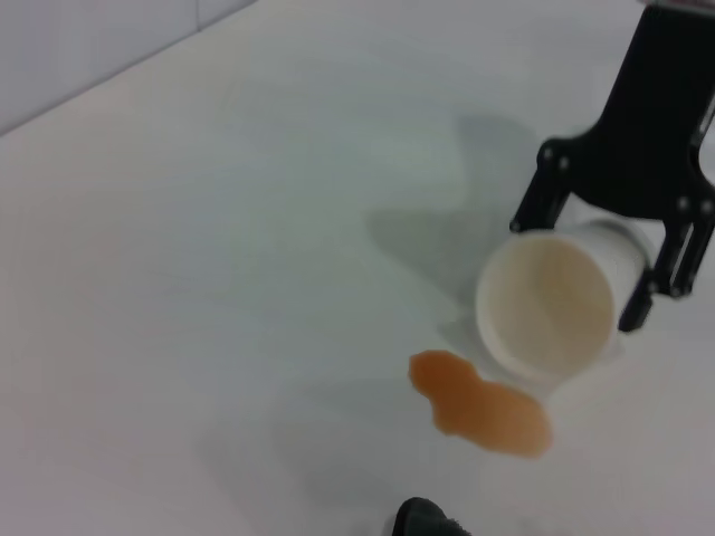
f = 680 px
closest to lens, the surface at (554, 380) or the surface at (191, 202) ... The surface at (554, 380)
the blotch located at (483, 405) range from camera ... 33.2cm
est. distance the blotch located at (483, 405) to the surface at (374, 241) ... 13.1cm
